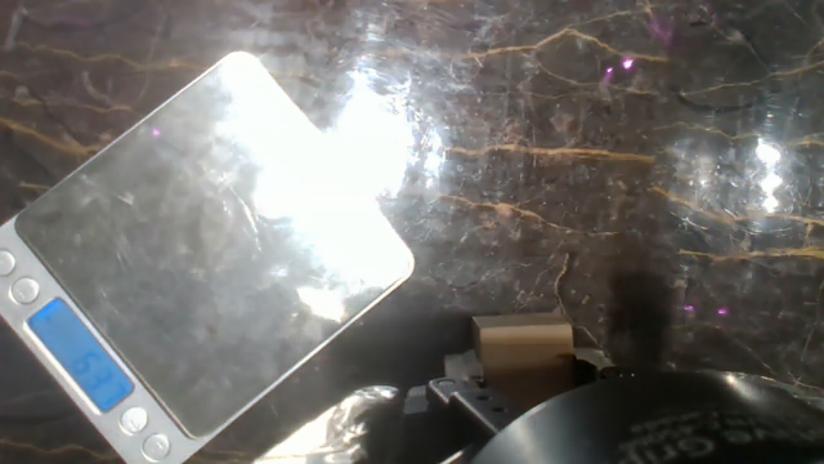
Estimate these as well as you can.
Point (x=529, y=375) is 4.2 cm above the work surface.
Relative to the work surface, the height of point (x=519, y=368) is 4.1 cm.
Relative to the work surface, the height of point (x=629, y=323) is 0.0 cm.
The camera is 22.9 cm above the work surface.
